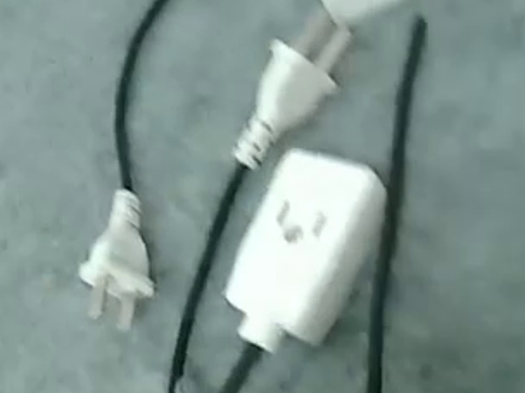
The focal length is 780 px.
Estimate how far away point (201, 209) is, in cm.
27.3
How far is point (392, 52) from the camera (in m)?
0.253
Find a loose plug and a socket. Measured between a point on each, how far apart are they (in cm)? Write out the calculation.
Loose plug: pixel (116, 255), depth: about 26.3 cm
Socket: pixel (304, 247), depth: about 21.8 cm
Gap in the image plane: about 5.6 cm
Depth gap = 26.3 - 21.8 = 4.5 cm
Total distance = sqrt(gap in the image plane^2 + depth gap^2) = sqrt(5.6^2 + 4.5^2) = 7.2 cm
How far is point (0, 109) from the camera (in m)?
0.365
